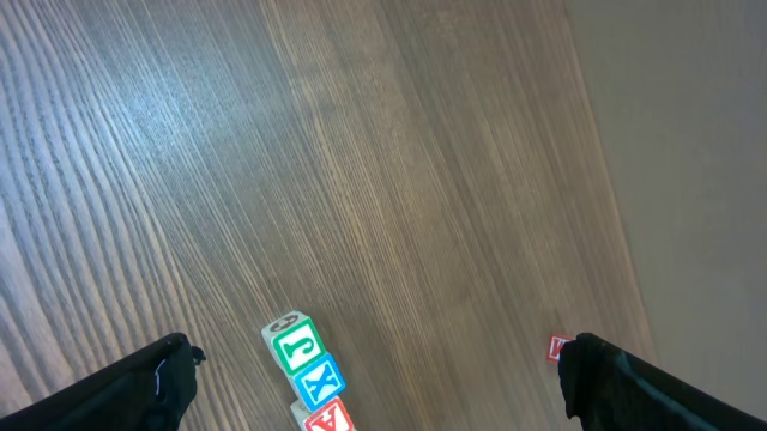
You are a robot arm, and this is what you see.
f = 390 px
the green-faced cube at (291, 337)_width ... 3.2 centimeters
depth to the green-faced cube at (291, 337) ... 25.8 centimeters
